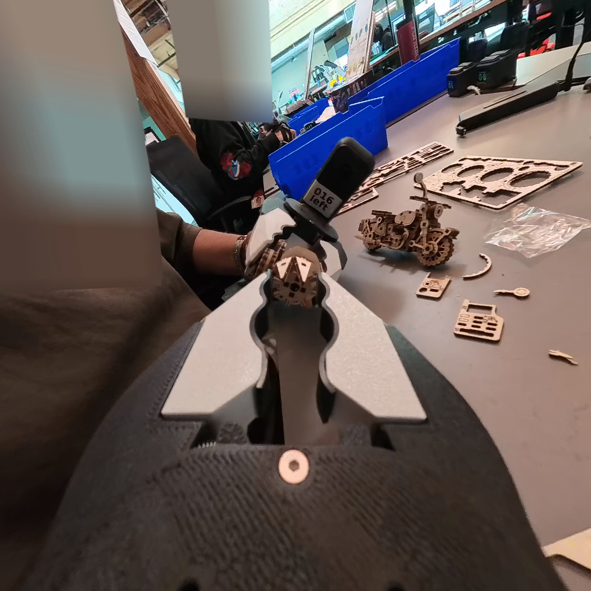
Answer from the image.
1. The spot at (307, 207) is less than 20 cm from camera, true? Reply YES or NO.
NO.
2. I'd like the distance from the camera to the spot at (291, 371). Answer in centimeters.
Looks like 24.7 cm.
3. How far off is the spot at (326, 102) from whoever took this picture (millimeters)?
Somewhere near 1686 mm.
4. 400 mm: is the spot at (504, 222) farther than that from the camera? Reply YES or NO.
NO.
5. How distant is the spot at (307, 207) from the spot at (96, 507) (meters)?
Straight line: 0.294 m.
